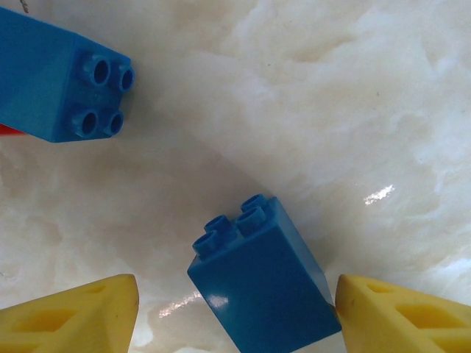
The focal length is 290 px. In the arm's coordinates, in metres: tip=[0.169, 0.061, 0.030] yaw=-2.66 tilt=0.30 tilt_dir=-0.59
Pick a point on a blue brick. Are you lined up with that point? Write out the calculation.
Blue brick: at (265, 295)
Where the gripper would land: (237, 288)
Error right in the picture ≈ 0.010 m
Error up in the picture ≈ 0.002 m
Picture right, in the arm's axes = (cos(yaw), sin(yaw)) = (cos(-2.66), sin(-2.66)) = (-0.886, -0.463)
Picture up, in the arm's axes = (-sin(yaw), cos(yaw)) = (0.463, -0.886)
Move = error right * picture right + error up * picture up = 0.010 * (-0.886, -0.463) + 0.002 * (0.463, -0.886) = (-0.008, -0.006) m
Goal = tip + move = (0.169, 0.061) + (-0.008, -0.006) = (0.161, 0.055) m
Length of the move = sqrt((-0.008)^2 + (-0.006)^2) = 0.010 m
Lined up (within 0.02 m)? 0.010 < 0.02, so yes
